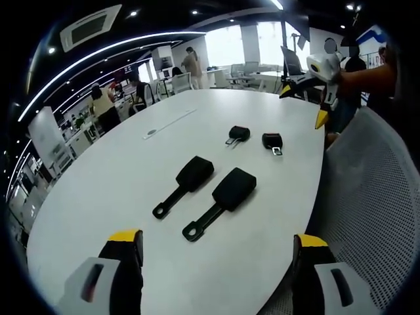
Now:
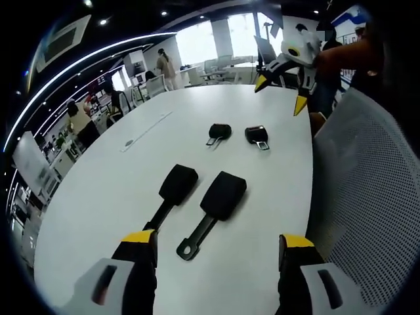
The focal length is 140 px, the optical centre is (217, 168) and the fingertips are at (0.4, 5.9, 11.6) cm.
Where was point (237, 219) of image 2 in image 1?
[243, 211]
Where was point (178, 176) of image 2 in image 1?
[195, 166]
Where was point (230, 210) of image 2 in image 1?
[238, 203]
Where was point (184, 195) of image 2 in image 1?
[198, 183]
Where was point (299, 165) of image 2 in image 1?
[308, 173]
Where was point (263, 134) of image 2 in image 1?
[278, 141]
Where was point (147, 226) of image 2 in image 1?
[159, 206]
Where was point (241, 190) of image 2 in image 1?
[250, 186]
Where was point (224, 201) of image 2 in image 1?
[234, 194]
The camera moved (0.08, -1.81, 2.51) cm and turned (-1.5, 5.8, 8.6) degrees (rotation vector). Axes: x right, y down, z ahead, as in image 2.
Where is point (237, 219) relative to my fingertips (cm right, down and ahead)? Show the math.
Match in image 1: (243, 211)
Lens distortion: small
Without the rotation = (243, 211) rotated by (1.5, -5.8, -8.6) degrees = (234, 203)
Shift in y = 203 − 219 = -16 px
Pixels from centre = 203 − 168 = 35 px
Depth = (focal length × move down − pixels from centre × move ahead) / shift = (140 × (-1.81) − 35 × 2.51) / (-16) = (-253.4 − 87.85) / (-16) = -341.25 / (-16) = 21.3 cm
Right of the camera ≈ 3.2 cm
Down from the camera ≈ 8.3 cm
From the fingertips = (right, down, depth) − fingertips = (3.2, 8.3, 21.3) − (0.4, 5.9, 11.6) = (2.8, 2.4, 9.7) cm
Between the fingers? no
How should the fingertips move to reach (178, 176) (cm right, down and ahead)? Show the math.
Match in image 1: (195, 166)
Lens distortion: small
Without the rotation = (195, 166) rotated by (1.5, -5.8, -8.6) degrees = (180, 167)
Shift in y = 167 − 176 = -9 px, too small to triangulate
Estimated depth ≈ 25.0 cm
Right of the camera ≈ -7.3 cm
Down from the camera ≈ 1.6 cm
From the fingertips = (right, down, depth) − fingertips = (-7.3, 1.6, 25.0) − (0.4, 5.9, 11.6) = (-7.7, -4.3, 13.4) cm
Between the fingers? no
